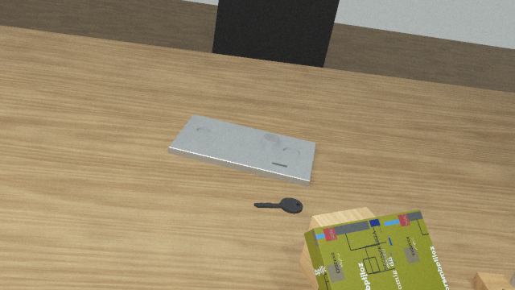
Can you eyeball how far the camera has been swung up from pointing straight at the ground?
Approx. 62°
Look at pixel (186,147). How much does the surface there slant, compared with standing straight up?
Approx. 88°
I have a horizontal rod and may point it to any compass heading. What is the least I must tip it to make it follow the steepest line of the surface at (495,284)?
Approx. 0°
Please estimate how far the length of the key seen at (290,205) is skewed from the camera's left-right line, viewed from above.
Approx. 20°
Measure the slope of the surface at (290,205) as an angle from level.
Approx. 0°
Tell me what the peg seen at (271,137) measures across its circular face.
Approx. 20 mm
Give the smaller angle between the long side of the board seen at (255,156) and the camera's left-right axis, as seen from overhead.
Approx. 10°
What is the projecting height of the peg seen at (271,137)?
Approx. 7 mm
